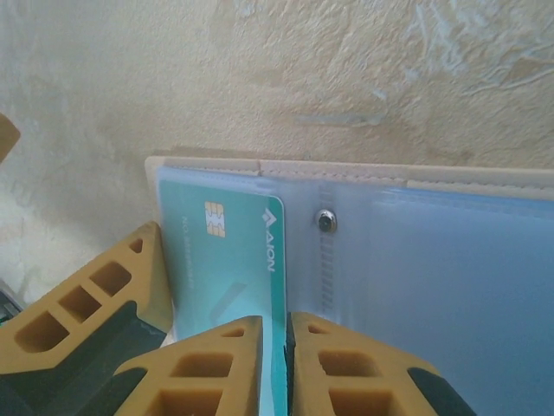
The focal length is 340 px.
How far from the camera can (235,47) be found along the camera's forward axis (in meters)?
0.099

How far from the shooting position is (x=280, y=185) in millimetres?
96

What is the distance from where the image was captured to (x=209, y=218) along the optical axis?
0.367 feet

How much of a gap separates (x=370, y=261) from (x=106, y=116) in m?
0.131

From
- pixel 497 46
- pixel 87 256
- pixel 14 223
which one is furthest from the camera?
pixel 14 223

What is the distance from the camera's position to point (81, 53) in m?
0.150

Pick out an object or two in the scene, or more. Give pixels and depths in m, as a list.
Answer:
- teal card (229, 260): 0.112 m
- snap stud (325, 222): 0.090 m

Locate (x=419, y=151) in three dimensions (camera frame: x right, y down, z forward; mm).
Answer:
(32, -12, 76)

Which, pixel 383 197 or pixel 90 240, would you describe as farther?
pixel 90 240

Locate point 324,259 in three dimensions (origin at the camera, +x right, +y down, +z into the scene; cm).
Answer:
(1.3, 1.5, 9.4)

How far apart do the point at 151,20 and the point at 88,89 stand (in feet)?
0.186

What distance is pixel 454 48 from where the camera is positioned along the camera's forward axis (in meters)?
0.067

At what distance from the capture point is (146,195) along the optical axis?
14.8 centimetres

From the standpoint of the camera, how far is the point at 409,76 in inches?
2.89

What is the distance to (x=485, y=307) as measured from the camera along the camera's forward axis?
7.2 cm

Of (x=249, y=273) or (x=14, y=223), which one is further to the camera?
(x=14, y=223)

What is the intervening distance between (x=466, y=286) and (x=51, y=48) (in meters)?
0.200

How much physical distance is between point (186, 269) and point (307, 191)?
0.198 ft
